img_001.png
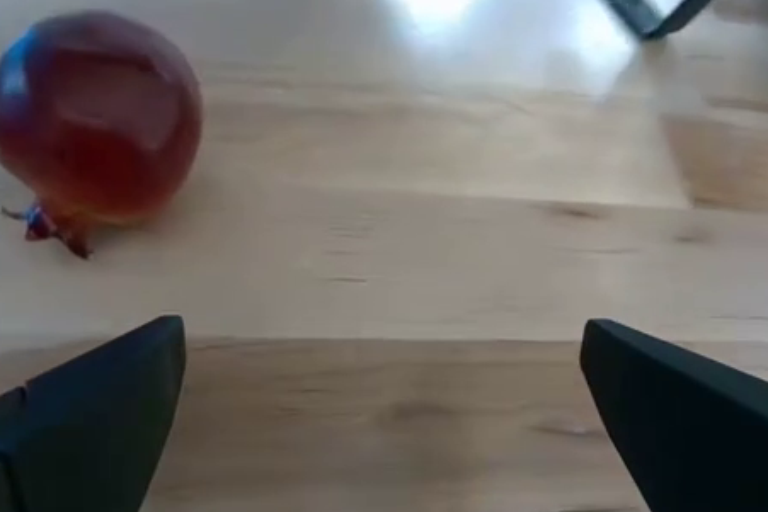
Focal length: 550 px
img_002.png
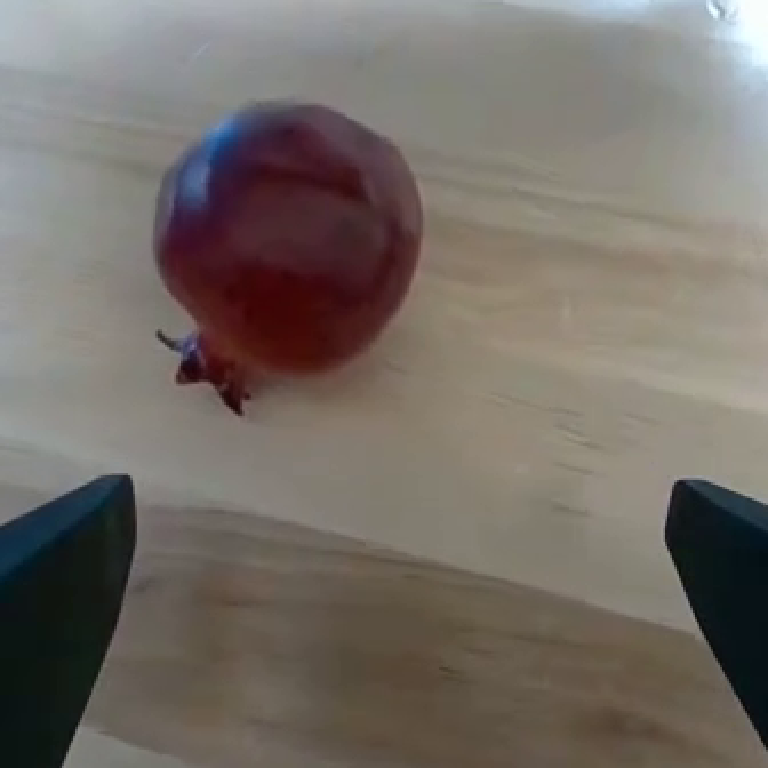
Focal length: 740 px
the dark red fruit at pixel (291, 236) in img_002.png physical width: 4.5 centimeters
